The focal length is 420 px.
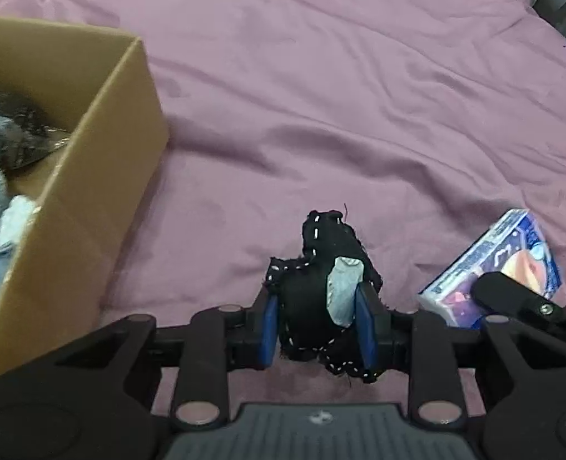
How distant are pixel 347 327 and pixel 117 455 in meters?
0.095

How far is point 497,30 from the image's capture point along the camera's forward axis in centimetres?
32.6

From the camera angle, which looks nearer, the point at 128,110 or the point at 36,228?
the point at 36,228

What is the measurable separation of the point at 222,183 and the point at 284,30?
14.0 centimetres

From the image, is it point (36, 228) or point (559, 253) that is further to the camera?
point (559, 253)

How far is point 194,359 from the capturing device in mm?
80

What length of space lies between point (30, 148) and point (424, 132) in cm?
25.4

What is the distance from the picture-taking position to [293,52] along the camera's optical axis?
0.931 feet

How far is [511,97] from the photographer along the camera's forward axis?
0.296m

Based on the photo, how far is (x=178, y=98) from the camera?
0.812 ft

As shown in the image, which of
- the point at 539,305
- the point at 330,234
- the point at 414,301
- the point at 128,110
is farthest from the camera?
the point at 414,301

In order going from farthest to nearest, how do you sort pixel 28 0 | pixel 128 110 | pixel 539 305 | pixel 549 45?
1. pixel 549 45
2. pixel 28 0
3. pixel 128 110
4. pixel 539 305

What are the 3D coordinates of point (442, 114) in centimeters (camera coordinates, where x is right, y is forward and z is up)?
(11.6, 27.6, 8.3)

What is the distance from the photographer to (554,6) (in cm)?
48.5

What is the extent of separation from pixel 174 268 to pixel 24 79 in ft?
0.475

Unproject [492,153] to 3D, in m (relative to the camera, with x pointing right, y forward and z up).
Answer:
(0.149, 0.266, 0.053)

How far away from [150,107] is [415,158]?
0.516ft

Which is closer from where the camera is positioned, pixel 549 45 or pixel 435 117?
pixel 435 117

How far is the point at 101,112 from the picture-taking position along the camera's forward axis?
0.154 metres

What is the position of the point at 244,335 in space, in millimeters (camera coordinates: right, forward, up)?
(-10, 104, -27)

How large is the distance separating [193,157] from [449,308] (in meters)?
0.170

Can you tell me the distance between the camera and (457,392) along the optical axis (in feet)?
0.213

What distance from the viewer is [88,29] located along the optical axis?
0.534ft
